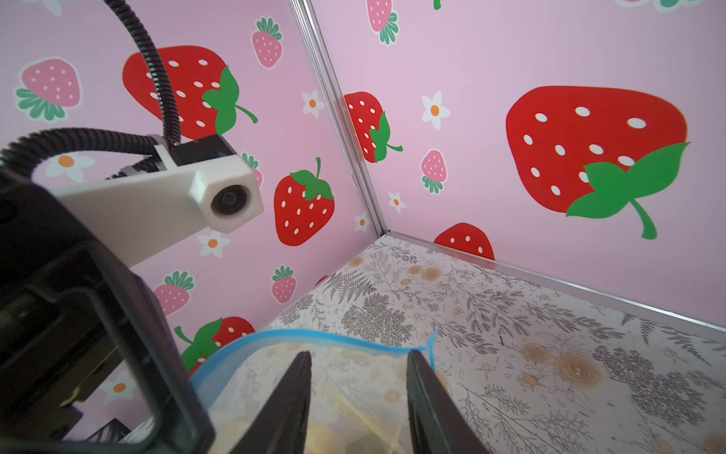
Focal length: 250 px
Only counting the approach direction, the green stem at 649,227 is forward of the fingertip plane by 0.208 meters.
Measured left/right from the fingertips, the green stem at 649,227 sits 0.358 meters right.
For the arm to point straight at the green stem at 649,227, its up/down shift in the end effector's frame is 0.060 meters down.
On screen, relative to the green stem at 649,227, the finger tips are lower.
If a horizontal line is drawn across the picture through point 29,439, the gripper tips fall above it.
